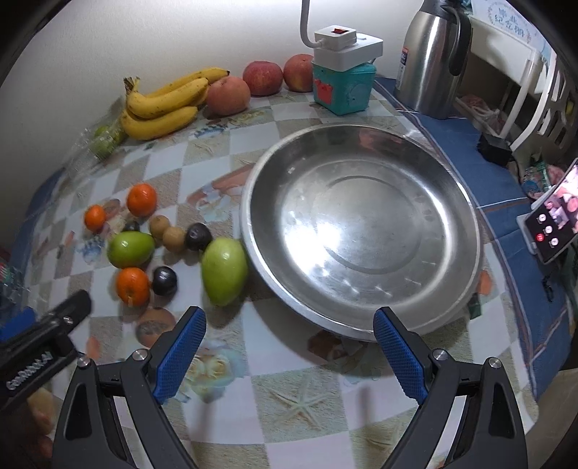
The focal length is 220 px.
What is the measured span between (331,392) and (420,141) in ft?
1.098

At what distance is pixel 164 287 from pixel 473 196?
376mm

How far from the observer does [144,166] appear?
27.0cm

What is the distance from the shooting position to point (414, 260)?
186 millimetres

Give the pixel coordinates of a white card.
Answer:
(508, 16)

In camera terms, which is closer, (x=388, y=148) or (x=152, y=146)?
(x=388, y=148)

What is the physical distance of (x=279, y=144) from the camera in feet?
0.707

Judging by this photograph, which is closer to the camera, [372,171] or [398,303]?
[398,303]

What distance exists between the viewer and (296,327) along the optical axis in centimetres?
16.9

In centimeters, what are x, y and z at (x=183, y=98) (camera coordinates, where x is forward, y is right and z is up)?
(27.2, -17.1, 24.5)

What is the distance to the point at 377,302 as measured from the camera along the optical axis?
6.77 inches

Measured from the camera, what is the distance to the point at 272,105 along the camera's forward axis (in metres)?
0.315

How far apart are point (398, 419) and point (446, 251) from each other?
165mm

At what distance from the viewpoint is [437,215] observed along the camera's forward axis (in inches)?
8.02

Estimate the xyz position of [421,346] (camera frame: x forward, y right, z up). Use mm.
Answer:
(70, 53, -39)

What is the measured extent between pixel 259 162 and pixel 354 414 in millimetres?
242

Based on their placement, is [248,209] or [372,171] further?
[372,171]

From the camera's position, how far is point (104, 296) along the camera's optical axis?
0.186m
